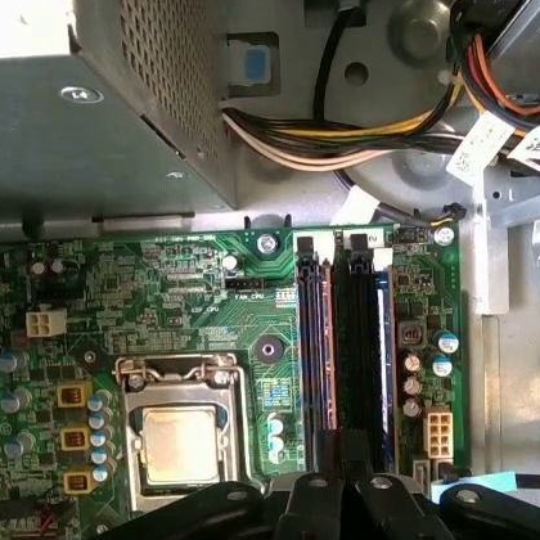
> Compared with 0.5 in, is the square processor socket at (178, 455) narrower?
[1] No
[2] Yes
1
> Is the square processor socket on the right-hand or left-hand side of the green motherboard at (81, 376) in this picture?
[1] right
[2] left
1
